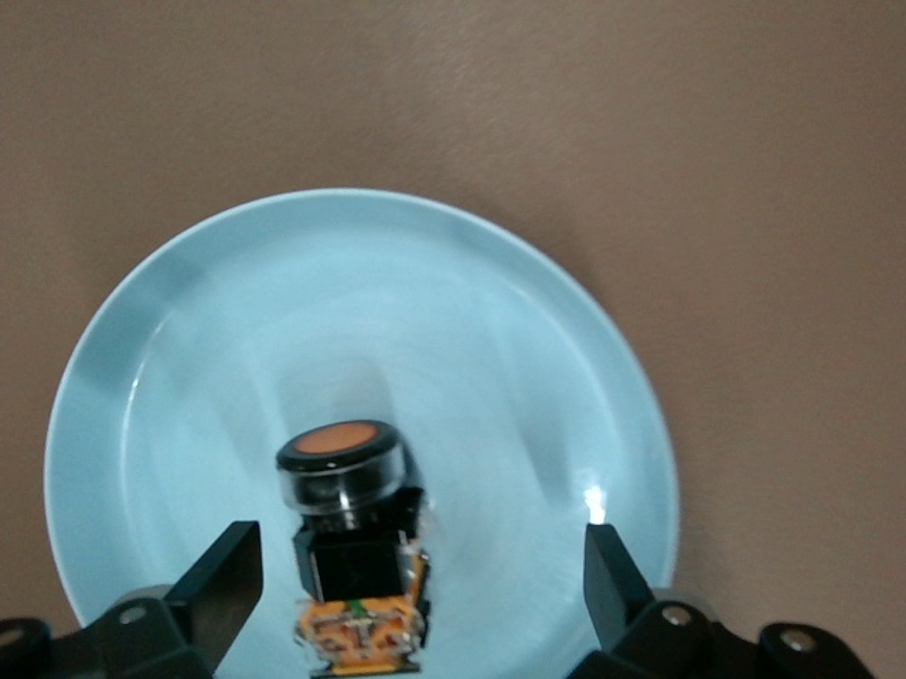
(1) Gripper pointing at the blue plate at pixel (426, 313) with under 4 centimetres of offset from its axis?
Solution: no
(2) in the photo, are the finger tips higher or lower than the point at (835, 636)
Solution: higher
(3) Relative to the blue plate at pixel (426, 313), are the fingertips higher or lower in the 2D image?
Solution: lower
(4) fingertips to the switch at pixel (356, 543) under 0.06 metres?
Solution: yes
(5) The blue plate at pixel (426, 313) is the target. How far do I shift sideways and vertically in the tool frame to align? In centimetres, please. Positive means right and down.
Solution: 0.1, -7.2
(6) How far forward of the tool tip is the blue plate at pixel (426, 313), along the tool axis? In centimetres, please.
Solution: 0.6
